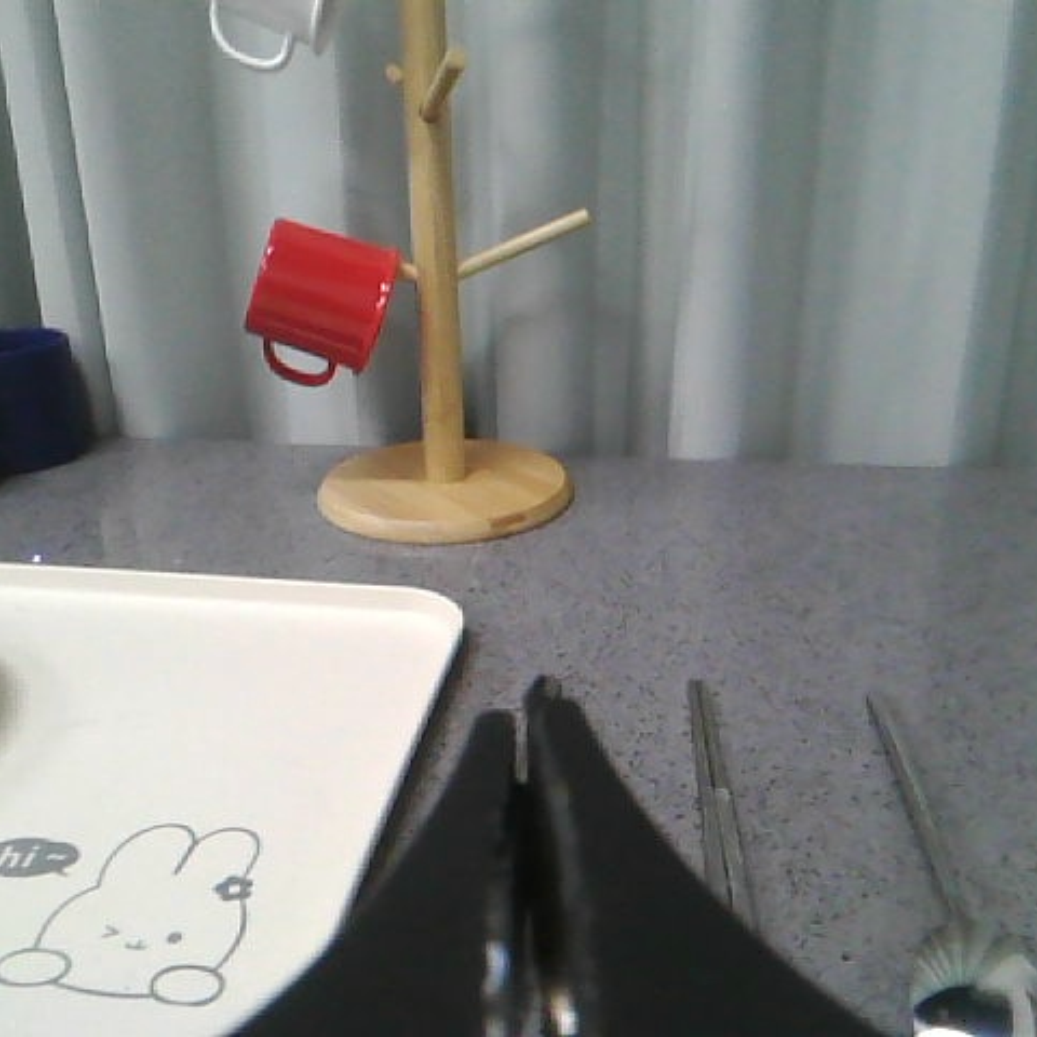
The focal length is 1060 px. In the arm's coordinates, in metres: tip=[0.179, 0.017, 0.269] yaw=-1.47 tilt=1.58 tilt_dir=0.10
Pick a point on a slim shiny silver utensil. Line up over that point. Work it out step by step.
Slim shiny silver utensil: pixel (724, 852)
Spot straight below the gripper: below the image
Offset right in the image ≈ 0.060 m
Offset up in the image ≈ 0.186 m
Image right, in the arm's axes = (cos(yaw), sin(yaw)) = (cos(-1.47), sin(-1.47)) = (0.101, -0.995)
Image up, in the arm's axes = (-sin(yaw), cos(yaw)) = (0.995, 0.101)
Move = offset right * image right + offset up * image up = 0.060 * (0.101, -0.995) + 0.186 * (0.995, 0.101) = (0.191, -0.041) m
New position = tip + move = (0.179, 0.017) + (0.191, -0.041) = (0.370, -0.024) m
Length of the move = sqrt(0.191^2 + (-0.041)^2) = 0.195 m
Lined up already (within 0.02 m)? 0.195 >= 0.02, so no
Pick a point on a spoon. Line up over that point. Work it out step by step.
Spoon: pixel (975, 981)
Spot straight below the gripper: below the image
Offset right in the image ≈ 0.116 m
Offset up in the image ≈ 0.128 m
Image right, in the arm's axes = (cos(yaw), sin(yaw)) = (cos(-1.47), sin(-1.47)) = (0.101, -0.995)
Image up, in the arm's axes = (-sin(yaw), cos(yaw)) = (0.995, 0.101)
Move = offset right * image right + offset up * image up = 0.116 * (0.101, -0.995) + 0.128 * (0.995, 0.101) = (0.139, -0.102) m
New position = tip + move = (0.179, 0.017) + (0.139, -0.102) = (0.318, -0.085) m
Length of the move = sqrt(0.139^2 + (-0.102)^2) = 0.172 m
Lined up already (within 0.02 m)? 0.172 >= 0.02, so no
